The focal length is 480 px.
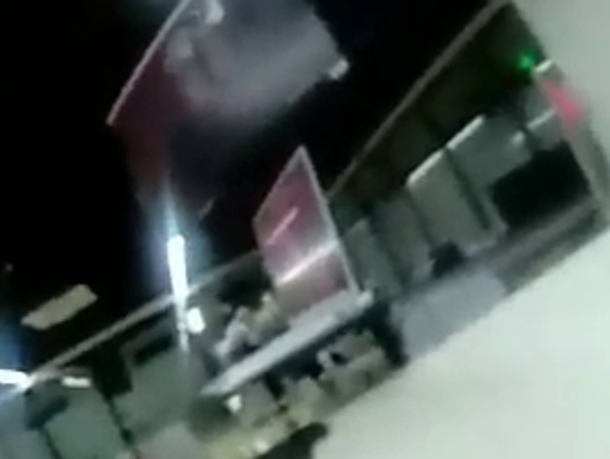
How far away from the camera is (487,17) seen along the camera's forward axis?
3.70 m

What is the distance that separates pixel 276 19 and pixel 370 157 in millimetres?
4631

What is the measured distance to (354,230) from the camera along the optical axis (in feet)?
18.78

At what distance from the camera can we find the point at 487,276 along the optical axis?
2337 millimetres

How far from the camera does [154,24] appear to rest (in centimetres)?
278.3

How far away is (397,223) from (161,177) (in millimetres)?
4396

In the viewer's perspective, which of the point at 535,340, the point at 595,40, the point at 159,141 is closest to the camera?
the point at 535,340

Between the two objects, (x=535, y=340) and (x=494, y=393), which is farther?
(x=535, y=340)

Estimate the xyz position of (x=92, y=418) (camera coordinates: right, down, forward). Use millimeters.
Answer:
(-2368, 1875, 4572)

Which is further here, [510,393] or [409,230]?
[409,230]

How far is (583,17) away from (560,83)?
51.6 centimetres

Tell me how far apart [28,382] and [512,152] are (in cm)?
548.2

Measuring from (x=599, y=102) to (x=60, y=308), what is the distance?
17.924 feet

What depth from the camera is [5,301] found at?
14.099 ft

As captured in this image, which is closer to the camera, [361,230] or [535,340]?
[535,340]

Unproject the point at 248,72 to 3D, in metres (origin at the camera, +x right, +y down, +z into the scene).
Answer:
(-0.101, -0.260, 0.776)

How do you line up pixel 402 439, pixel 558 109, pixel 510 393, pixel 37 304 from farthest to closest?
1. pixel 37 304
2. pixel 558 109
3. pixel 402 439
4. pixel 510 393

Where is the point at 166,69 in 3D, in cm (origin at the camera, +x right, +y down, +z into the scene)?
(-28.6, -31.8, 90.8)

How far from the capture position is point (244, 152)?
827 mm

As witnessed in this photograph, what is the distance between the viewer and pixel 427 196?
480.0cm

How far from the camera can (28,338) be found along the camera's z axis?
475.0cm

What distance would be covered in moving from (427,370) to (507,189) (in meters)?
3.35

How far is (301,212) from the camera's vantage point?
2.631 feet
